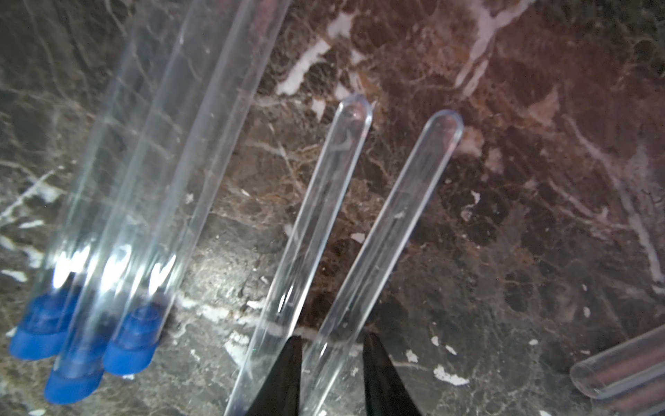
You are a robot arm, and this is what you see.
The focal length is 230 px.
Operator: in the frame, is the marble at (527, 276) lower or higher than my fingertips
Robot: higher
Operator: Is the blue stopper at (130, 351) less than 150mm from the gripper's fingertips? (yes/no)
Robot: yes
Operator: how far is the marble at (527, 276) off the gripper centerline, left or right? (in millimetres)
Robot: 92mm to the right
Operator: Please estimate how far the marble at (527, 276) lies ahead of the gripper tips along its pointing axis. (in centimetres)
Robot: 2.3cm
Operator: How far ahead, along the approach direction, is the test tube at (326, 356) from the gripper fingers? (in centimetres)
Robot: 0.5cm
